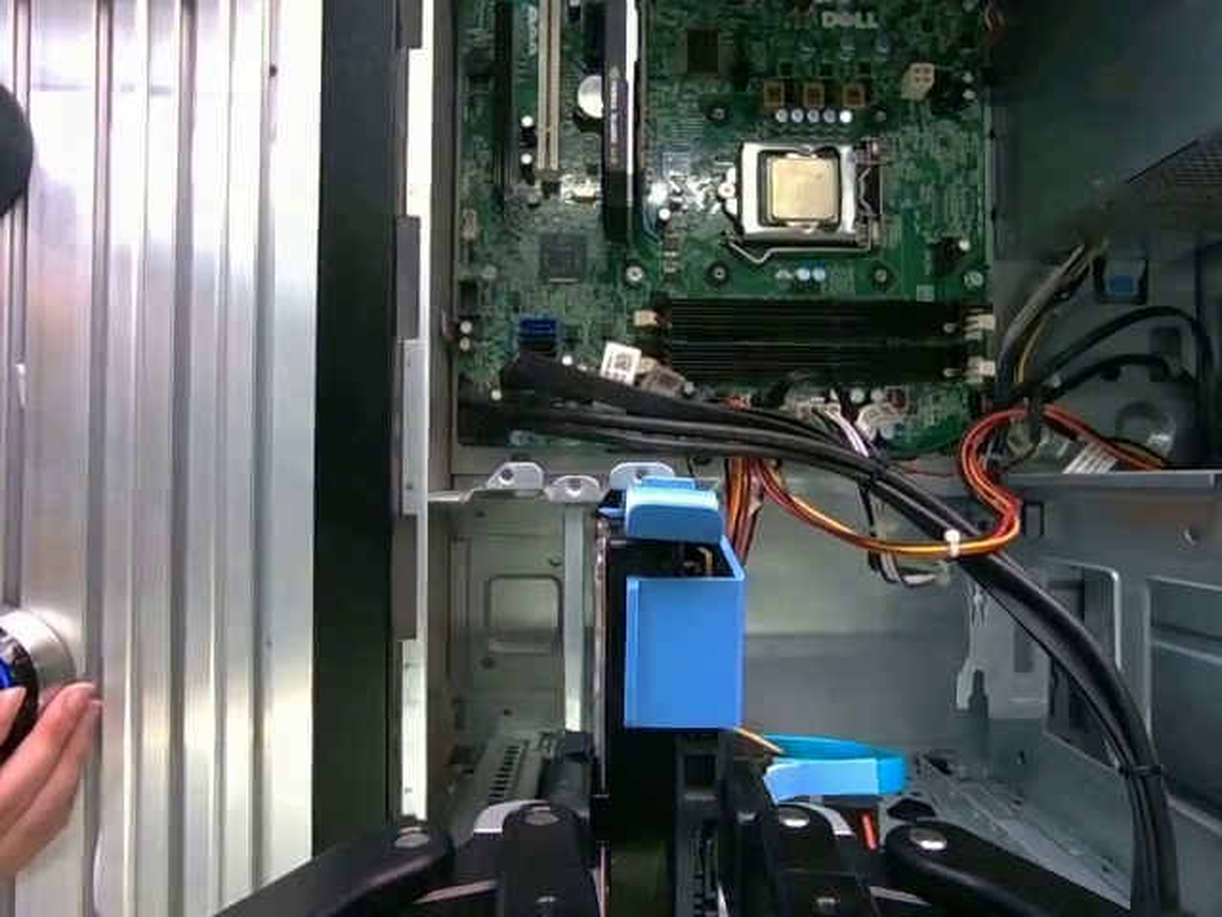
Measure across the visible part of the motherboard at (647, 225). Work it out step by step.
Actual size ≈ 24.3 cm
Endpoints: (459, 225), (986, 225)
Apparent size = 986 − 459 = 527 px
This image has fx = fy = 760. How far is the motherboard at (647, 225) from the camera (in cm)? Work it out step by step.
Distance = focal length × actual size ÷ apparent size = 760 × 24.3 ÷ 527 = 35.0 cm
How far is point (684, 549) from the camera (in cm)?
13.3
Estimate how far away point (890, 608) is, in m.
0.36
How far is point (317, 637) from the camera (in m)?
0.18
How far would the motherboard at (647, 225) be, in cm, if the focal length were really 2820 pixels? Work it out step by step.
Distance = focal length × actual size ÷ apparent size = 2820 × 24.3 ÷ 527 = 130.0 cm
